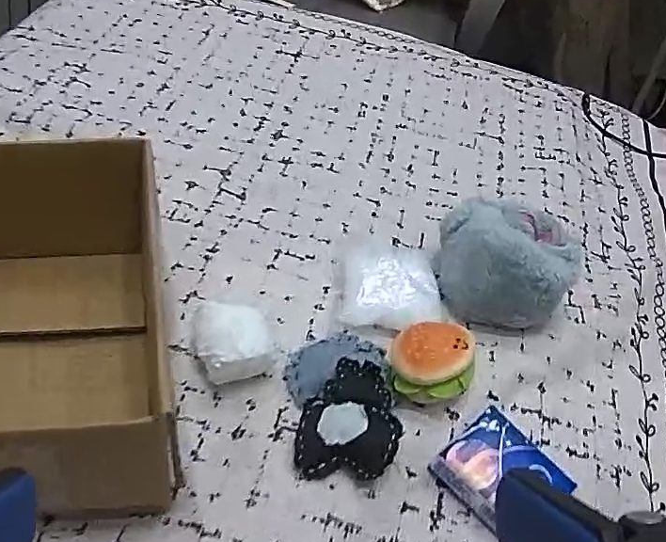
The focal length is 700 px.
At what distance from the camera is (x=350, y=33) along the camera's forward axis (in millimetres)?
751

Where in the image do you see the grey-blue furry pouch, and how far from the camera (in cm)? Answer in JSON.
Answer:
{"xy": [506, 263], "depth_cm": 42.2}

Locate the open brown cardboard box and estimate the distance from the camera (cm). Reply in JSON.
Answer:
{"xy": [15, 339], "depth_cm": 38.5}

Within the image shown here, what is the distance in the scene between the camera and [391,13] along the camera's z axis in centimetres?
89.8

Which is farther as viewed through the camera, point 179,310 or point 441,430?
point 179,310

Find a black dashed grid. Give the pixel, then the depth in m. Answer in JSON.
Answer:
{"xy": [372, 132], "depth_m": 0.620}

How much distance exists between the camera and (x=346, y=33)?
75.0cm

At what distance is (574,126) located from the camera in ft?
2.25

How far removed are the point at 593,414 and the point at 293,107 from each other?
370 mm

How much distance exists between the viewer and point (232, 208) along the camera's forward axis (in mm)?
508

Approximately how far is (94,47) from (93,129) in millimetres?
156

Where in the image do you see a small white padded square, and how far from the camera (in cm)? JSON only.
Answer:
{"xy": [233, 339], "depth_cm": 38.6}

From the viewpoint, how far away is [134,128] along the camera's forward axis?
0.56 meters

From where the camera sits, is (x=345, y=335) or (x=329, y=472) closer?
(x=329, y=472)

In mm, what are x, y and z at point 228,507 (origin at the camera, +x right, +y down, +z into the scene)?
(-52, 121, 340)

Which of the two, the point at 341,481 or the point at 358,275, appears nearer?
the point at 341,481

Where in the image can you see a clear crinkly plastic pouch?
(387, 287)

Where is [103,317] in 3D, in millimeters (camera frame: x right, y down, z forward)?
(-139, 28, 408)

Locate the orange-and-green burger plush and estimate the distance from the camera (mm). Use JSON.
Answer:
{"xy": [431, 359], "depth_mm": 383}

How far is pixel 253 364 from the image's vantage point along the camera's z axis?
1.271 feet

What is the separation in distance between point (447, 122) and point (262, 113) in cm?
17.6

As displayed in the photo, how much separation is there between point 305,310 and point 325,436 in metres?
0.11

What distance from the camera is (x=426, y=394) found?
1.247ft
